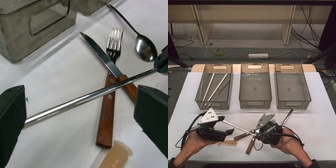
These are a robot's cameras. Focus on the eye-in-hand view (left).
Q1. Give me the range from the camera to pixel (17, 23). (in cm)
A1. 18.0 cm

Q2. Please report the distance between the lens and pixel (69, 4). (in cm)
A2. 24.6 cm

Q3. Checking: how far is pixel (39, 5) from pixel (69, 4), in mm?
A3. 68 mm

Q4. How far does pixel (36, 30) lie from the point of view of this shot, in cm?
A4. 26.8 cm

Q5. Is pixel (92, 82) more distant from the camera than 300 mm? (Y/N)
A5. N

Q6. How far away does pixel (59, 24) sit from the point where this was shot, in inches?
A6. 10.1 in

